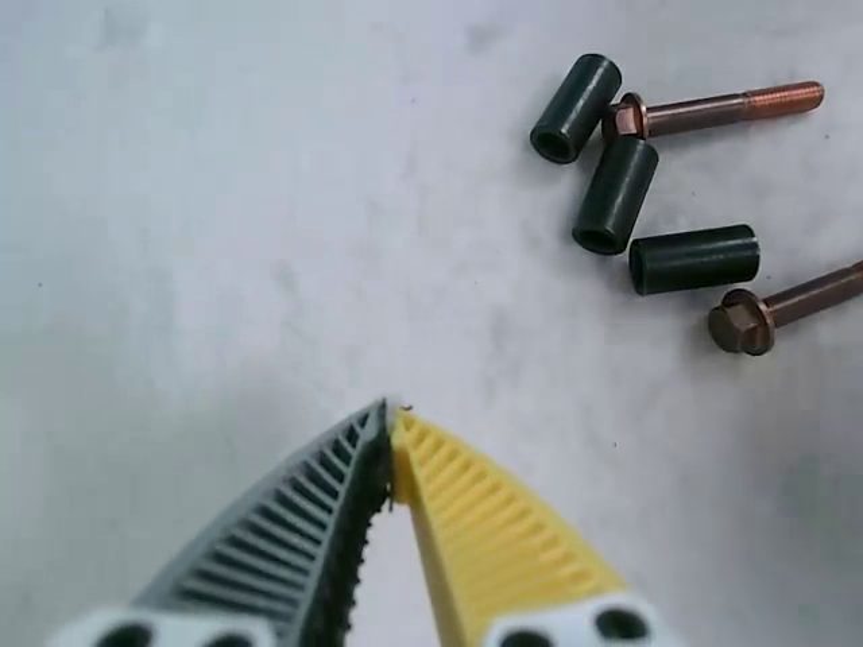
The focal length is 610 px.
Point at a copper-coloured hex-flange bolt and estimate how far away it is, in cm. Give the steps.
Pixel: (627, 117)
Opposite edges: (604, 118), (820, 103)
Size in pixels = √((820 − 604)² + (118 − 103)²) = 217 px
Real size ≈ 6.8 cm
Depth = focal length × real size ÷ size in pixels = 610 × 6.8 ÷ 217 = 19.1 cm
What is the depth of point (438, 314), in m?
0.182
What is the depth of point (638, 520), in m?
0.163
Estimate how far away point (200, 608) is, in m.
0.076
